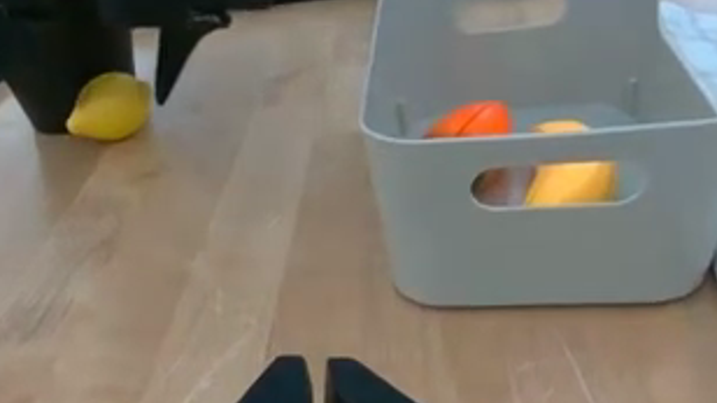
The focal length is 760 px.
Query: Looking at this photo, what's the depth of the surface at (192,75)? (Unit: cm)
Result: ~59.9 cm
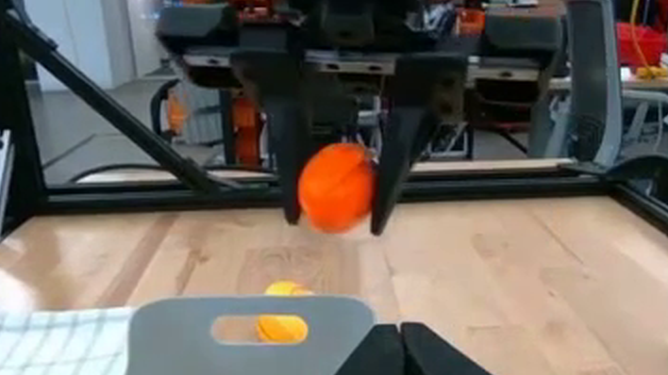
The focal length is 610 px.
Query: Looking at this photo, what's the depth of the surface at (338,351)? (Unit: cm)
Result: ~35.2 cm
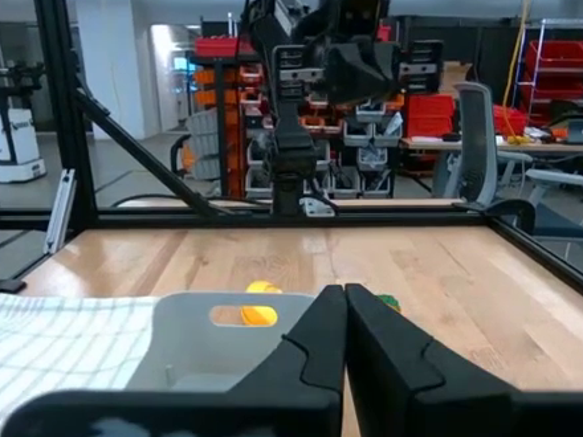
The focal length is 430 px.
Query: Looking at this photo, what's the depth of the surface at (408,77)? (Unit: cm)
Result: ~46.9 cm
